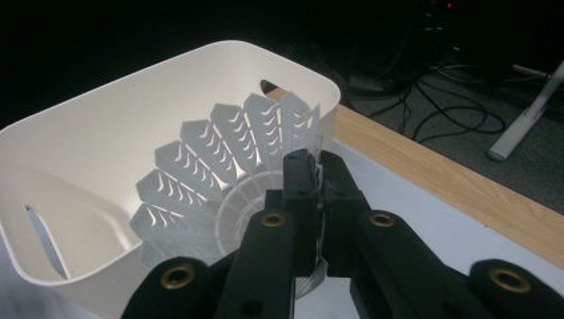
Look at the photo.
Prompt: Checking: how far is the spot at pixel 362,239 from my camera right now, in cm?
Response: 6.9

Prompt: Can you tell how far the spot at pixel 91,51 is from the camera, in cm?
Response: 96.4

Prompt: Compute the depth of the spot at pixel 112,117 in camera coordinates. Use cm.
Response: 29.3

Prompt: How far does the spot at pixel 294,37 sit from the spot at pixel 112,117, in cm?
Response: 133.3

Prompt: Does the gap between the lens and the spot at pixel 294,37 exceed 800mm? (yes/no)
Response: yes

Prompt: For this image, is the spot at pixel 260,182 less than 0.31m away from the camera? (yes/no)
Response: yes

